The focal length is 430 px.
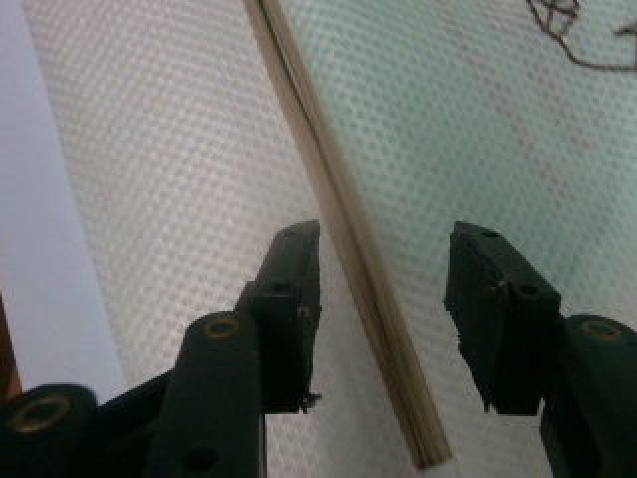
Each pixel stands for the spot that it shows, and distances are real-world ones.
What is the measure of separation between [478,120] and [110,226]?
13.7 centimetres

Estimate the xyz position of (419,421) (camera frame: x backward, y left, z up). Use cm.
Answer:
(-13.6, -3.2, -5.8)

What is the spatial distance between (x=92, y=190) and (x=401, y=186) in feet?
0.36

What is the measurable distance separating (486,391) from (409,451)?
70 millimetres

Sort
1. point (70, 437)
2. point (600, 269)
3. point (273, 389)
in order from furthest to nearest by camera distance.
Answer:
1. point (600, 269)
2. point (273, 389)
3. point (70, 437)

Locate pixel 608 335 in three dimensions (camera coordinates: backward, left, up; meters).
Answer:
(-0.065, -0.045, -0.015)

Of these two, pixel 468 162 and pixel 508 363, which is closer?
pixel 508 363

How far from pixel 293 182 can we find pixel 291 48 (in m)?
0.05

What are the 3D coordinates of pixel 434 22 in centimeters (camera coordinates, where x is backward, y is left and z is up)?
(-16.0, -4.4, 8.2)

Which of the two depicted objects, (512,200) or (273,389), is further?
(512,200)

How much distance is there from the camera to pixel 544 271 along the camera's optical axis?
0.14 metres

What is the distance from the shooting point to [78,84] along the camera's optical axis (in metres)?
0.16

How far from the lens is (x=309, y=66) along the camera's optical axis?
0.16 metres

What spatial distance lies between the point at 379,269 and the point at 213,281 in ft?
0.18

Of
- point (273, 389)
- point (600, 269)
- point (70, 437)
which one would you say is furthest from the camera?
point (600, 269)

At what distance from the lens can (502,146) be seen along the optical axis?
6.01 inches

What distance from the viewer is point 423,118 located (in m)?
0.15

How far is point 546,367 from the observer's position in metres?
0.07

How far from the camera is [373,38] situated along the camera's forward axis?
0.526 feet

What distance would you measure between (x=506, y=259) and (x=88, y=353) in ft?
0.45

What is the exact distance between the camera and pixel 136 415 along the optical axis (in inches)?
2.62

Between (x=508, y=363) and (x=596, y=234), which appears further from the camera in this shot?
(x=596, y=234)

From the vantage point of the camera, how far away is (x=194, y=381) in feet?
0.20
